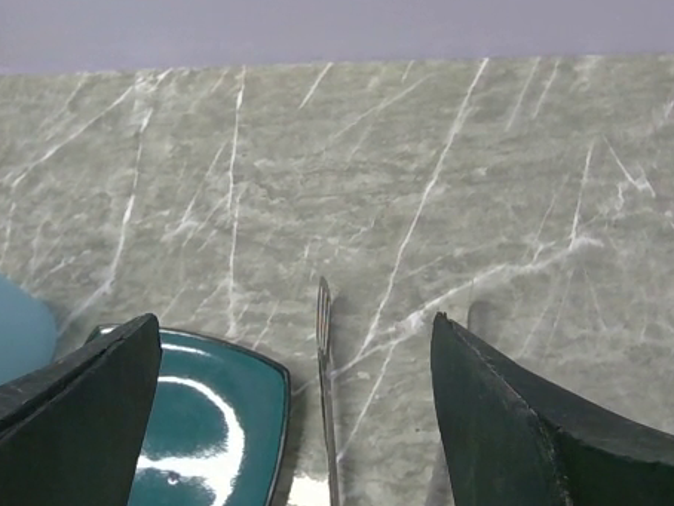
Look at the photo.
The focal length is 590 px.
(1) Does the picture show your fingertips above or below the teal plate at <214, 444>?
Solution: The fingertips appear above the teal plate at <214, 444> in the picture.
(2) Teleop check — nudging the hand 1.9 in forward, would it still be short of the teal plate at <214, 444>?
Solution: Yes.
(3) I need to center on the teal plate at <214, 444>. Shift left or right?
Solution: My answer: left.
